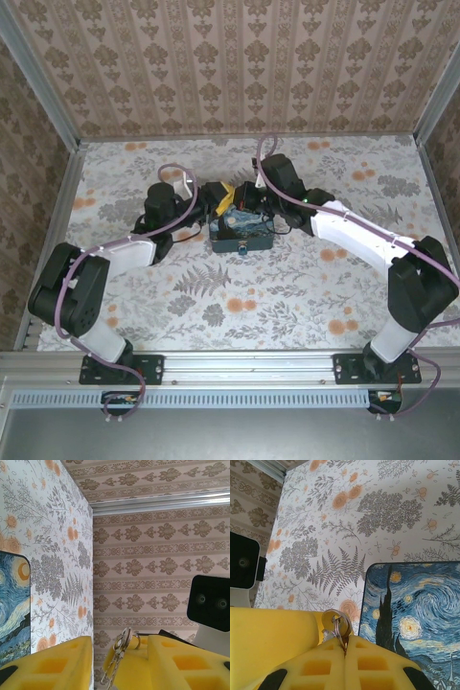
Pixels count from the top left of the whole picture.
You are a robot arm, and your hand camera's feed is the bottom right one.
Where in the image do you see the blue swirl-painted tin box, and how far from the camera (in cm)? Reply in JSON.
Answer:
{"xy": [427, 618], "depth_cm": 17.9}

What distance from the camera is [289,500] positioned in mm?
553

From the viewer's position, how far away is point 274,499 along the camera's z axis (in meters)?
0.669

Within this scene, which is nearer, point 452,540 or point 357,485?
point 452,540

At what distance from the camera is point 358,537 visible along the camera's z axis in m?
0.352

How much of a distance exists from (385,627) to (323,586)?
0.666 feet

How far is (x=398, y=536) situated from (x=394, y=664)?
0.262 m

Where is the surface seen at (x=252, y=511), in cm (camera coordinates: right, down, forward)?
(-30.8, -21.4, 61.6)

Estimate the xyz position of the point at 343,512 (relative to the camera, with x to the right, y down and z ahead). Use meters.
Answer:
(-0.004, -0.130, 0.392)

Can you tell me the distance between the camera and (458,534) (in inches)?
9.67

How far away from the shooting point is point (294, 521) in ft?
1.679

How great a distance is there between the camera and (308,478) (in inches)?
20.07

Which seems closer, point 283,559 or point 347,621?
point 347,621

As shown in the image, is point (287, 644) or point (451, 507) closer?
point (287, 644)

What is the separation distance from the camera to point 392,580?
20.9 cm

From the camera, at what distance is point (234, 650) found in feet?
0.214

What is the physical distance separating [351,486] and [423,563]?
0.275 metres
